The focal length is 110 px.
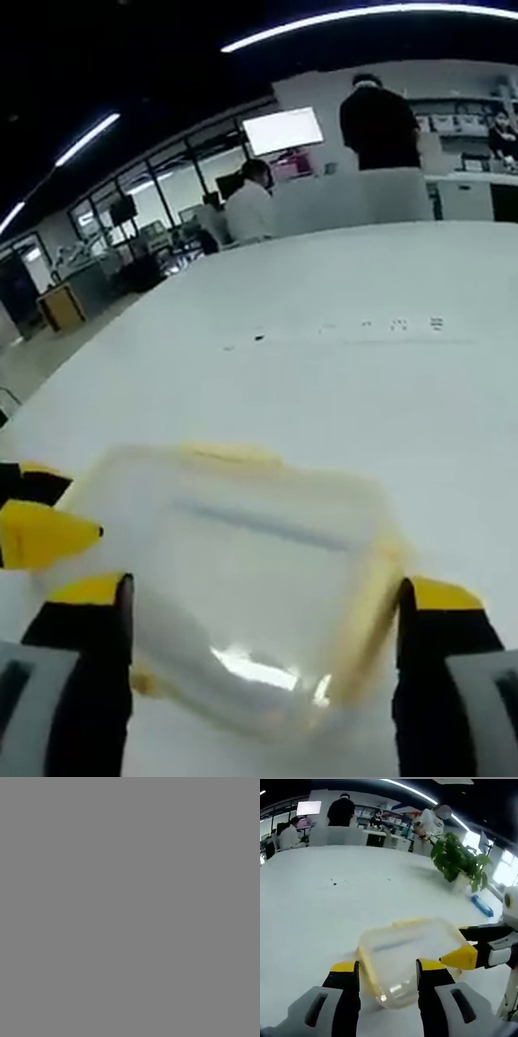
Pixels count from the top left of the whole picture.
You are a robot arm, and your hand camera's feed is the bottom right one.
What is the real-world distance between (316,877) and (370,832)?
2619 mm

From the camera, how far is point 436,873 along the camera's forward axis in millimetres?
708

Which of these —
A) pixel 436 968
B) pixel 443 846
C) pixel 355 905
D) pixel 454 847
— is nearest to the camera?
pixel 436 968

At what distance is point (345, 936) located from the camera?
205mm

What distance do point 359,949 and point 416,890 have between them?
32.2cm

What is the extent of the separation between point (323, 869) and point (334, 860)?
11.4 centimetres

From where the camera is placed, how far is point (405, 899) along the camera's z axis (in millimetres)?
354

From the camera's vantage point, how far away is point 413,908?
1.094ft

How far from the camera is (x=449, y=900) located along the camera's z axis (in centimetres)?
44.5

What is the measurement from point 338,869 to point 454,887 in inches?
21.57

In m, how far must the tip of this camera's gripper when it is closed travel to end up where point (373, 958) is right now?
0.070

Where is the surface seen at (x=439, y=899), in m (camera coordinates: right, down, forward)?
(0.200, -0.033, 0.422)

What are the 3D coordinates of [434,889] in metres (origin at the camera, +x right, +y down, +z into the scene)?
(0.207, -0.087, 0.486)

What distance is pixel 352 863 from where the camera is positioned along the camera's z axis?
476 mm

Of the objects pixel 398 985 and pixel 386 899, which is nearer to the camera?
pixel 398 985

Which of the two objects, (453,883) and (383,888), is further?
(453,883)

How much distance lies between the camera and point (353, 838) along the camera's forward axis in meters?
0.763

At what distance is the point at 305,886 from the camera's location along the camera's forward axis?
0.281 metres

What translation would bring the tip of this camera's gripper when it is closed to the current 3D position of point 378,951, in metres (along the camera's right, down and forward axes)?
(-0.015, 0.028, 0.069)

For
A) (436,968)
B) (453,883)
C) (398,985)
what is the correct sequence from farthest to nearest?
(453,883) > (398,985) > (436,968)

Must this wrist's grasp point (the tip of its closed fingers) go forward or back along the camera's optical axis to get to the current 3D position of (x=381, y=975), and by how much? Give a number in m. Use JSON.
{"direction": "forward", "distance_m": 0.036}

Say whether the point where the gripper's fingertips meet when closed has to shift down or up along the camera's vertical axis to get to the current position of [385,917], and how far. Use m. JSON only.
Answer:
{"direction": "up", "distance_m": 0.026}

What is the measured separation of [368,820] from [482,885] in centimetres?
490.7

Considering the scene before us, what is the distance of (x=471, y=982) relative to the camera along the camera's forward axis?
174mm

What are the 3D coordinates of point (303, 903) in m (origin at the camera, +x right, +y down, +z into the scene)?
(-0.220, -0.012, 0.232)

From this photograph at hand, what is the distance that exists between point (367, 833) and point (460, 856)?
2452 millimetres

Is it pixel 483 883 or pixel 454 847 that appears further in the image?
pixel 483 883
